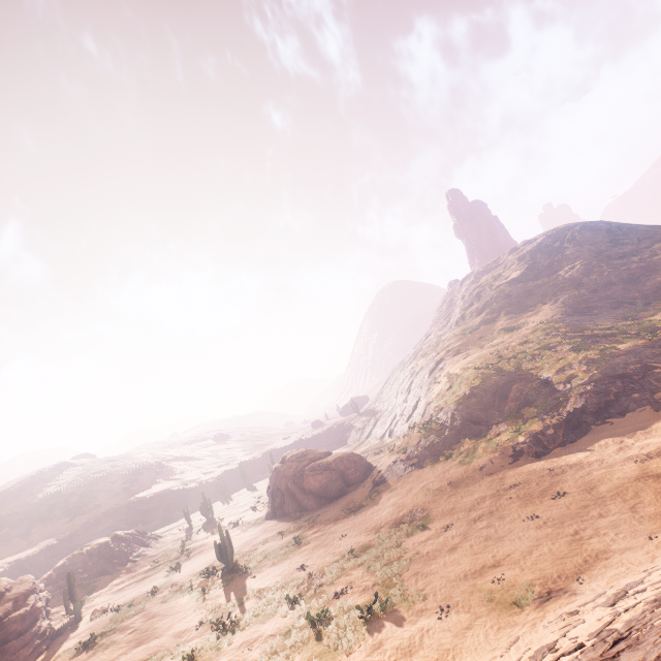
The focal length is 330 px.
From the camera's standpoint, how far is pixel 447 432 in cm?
2666

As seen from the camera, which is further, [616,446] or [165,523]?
[165,523]

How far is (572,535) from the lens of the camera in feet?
39.8

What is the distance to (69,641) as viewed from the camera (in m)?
20.5

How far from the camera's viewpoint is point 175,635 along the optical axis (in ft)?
52.9

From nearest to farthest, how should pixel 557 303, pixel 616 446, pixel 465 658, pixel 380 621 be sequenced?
pixel 465 658 → pixel 380 621 → pixel 616 446 → pixel 557 303

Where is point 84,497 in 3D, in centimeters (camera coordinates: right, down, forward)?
(-4754, 3219, 6378)

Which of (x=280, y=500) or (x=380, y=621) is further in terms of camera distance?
(x=280, y=500)

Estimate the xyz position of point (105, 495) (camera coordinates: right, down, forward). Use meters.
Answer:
(-43.88, 32.18, 64.56)

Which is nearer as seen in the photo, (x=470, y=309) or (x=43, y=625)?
(x=43, y=625)

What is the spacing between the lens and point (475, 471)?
2062cm

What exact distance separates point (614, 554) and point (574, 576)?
1576 mm

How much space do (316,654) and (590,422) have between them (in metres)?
20.5

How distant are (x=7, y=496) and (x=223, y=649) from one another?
87.1 metres

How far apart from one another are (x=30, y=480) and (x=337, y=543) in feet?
290

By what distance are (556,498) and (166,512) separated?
211 ft

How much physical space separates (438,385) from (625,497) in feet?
75.1

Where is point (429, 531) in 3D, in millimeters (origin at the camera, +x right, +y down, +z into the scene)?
(4990, 10162, 16719)

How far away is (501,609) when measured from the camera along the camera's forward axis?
32.8 ft

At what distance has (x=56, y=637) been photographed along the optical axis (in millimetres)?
22109

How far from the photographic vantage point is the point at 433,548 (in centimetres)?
1497

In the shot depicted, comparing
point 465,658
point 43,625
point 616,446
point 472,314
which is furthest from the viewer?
point 472,314

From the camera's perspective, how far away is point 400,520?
1905cm
